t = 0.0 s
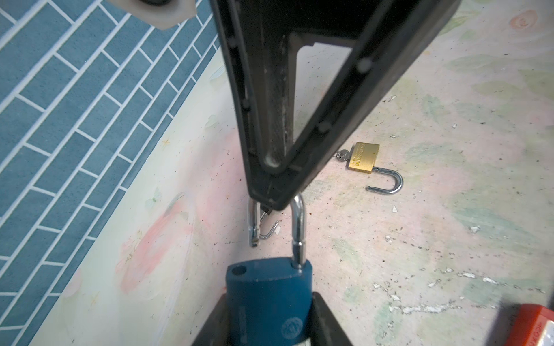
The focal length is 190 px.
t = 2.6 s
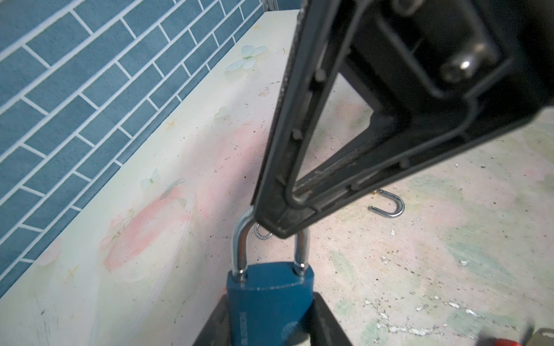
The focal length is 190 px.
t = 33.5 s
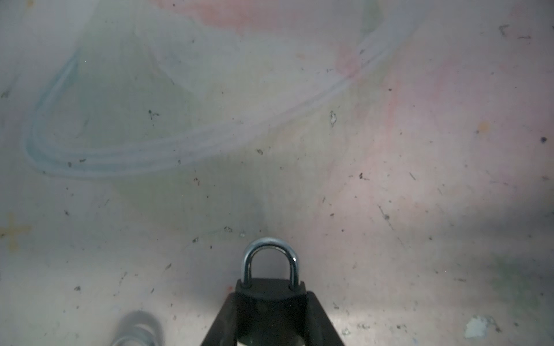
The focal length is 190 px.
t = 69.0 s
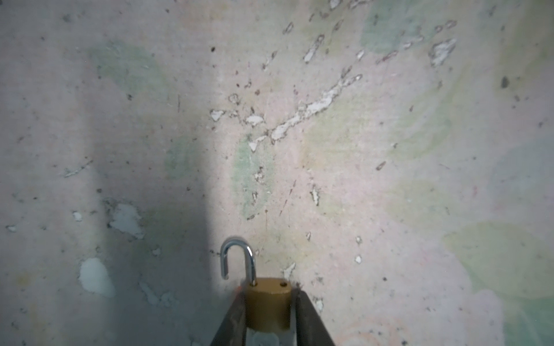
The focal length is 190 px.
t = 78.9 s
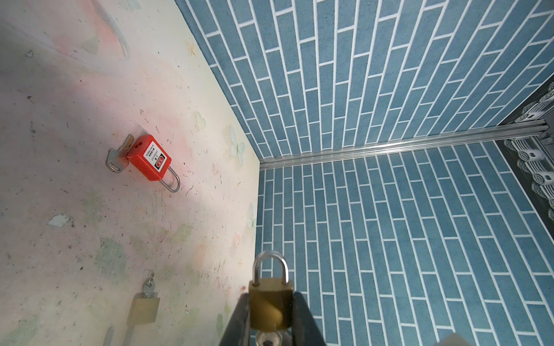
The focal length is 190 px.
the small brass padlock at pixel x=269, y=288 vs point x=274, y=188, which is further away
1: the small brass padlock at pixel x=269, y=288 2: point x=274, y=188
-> 2
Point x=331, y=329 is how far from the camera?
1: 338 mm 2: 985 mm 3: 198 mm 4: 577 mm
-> 4
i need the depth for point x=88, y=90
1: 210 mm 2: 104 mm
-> 1
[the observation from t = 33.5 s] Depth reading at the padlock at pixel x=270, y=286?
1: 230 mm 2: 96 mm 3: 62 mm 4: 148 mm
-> 2
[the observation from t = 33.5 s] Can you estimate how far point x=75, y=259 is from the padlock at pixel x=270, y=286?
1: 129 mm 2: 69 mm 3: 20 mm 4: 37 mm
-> 1
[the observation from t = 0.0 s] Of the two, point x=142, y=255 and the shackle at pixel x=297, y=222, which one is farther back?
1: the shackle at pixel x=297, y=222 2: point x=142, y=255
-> 2
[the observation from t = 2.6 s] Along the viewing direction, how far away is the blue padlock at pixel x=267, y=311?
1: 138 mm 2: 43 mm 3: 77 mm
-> 3
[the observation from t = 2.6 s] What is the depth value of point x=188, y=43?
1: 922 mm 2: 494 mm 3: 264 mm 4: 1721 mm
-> 2
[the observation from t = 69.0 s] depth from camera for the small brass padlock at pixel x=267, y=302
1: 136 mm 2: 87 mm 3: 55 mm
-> 2
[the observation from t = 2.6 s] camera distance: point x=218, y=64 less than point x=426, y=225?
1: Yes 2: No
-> 2
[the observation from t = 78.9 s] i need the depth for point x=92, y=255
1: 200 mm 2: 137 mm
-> 1
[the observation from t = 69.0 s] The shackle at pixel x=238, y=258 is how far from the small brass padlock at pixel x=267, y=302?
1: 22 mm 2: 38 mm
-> 1
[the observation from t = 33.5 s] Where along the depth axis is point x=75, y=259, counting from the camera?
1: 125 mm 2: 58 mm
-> 1
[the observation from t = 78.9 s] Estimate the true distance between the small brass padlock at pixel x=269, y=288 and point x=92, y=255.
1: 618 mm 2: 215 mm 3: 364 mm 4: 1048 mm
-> 2
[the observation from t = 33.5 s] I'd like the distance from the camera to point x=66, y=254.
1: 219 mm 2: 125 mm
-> 2
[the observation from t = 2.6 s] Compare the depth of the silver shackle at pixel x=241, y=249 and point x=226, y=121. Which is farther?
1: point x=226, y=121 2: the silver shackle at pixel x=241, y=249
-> 1
